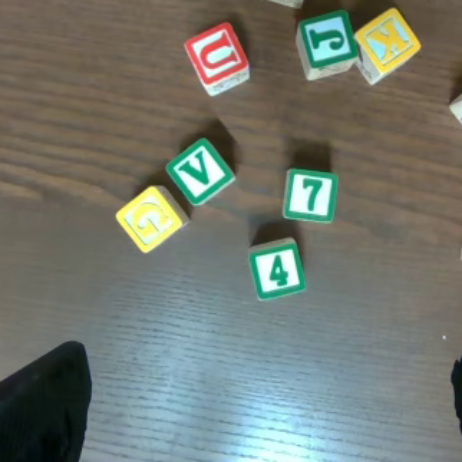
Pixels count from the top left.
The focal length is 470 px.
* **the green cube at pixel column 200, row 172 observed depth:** 28 centimeters
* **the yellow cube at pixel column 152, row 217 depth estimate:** 28 centimeters
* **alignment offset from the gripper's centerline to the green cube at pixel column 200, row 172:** left by 4 centimeters, then down by 3 centimeters
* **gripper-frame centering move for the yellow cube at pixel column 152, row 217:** left by 7 centimeters, then down by 6 centimeters
